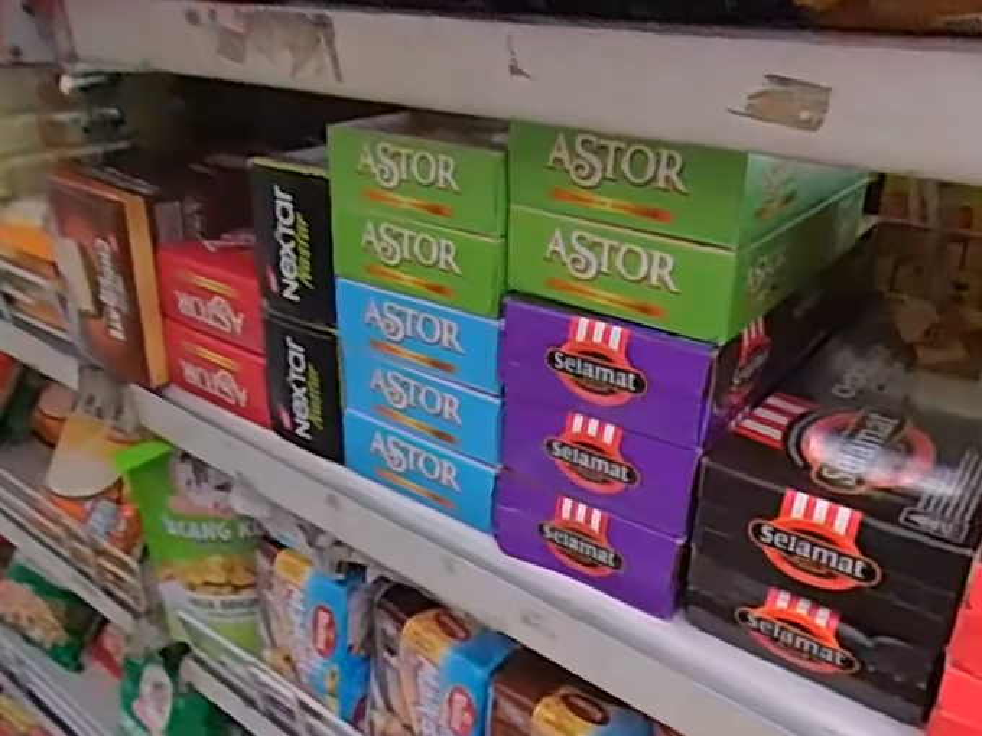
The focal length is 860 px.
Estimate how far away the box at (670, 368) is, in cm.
34.0
